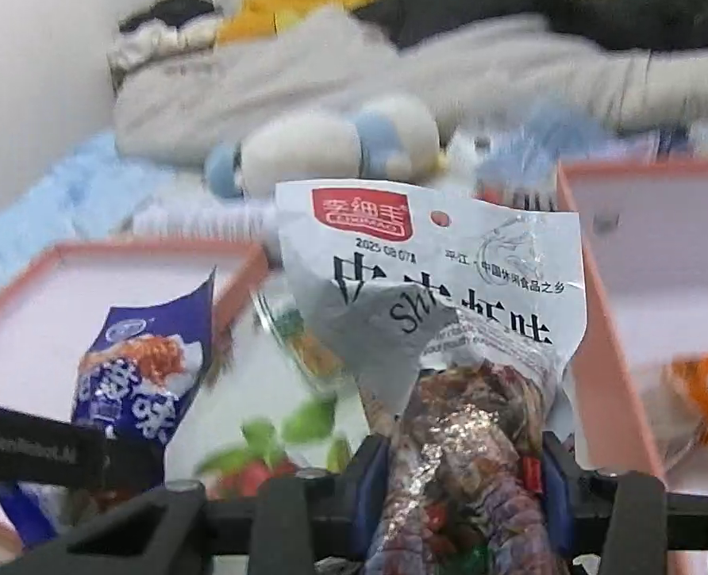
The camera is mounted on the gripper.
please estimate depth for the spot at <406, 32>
Around 1023mm.

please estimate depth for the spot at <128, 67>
Around 1853mm.

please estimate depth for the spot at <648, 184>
Around 393mm.

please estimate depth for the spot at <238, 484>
Around 357mm.

